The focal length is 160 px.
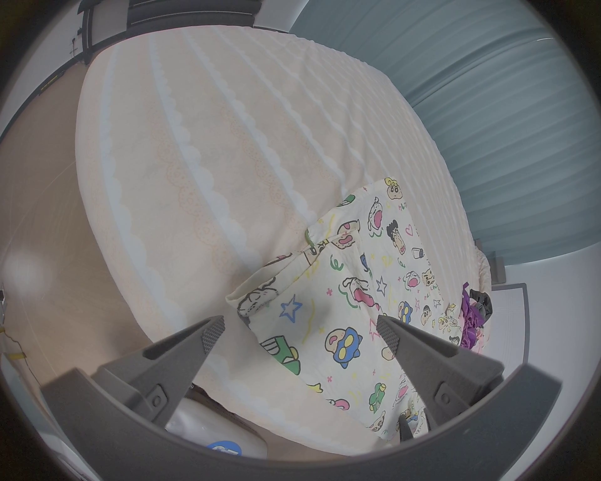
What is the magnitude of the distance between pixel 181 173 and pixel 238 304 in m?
0.12

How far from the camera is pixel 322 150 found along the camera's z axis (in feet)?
0.68

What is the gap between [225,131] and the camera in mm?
145

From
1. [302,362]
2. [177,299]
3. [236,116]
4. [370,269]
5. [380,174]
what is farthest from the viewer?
[380,174]

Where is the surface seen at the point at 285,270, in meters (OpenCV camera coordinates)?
(-0.013, 0.026, 0.140)

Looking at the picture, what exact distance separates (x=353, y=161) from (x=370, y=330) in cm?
24.5

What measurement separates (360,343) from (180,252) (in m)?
0.21

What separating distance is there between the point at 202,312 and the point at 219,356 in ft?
0.13

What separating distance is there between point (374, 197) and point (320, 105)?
188mm

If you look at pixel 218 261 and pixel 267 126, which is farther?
pixel 267 126

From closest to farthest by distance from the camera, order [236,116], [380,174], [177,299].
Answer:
[177,299] < [236,116] < [380,174]

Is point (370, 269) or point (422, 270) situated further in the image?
point (422, 270)

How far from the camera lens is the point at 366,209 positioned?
217 millimetres

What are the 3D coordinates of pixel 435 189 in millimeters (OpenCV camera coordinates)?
(489, -184, 465)

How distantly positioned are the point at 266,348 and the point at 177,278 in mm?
92

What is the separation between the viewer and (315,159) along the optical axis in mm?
197

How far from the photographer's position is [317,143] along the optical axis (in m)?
0.20

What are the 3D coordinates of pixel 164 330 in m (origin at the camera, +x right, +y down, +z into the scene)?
(-0.106, 0.070, 0.094)

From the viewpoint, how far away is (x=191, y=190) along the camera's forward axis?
0.12 metres

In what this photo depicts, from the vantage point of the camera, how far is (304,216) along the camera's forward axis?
0.564 ft

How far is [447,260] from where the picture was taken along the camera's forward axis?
39.7 centimetres

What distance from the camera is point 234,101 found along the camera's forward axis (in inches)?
6.19

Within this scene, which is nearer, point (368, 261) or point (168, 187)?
point (168, 187)
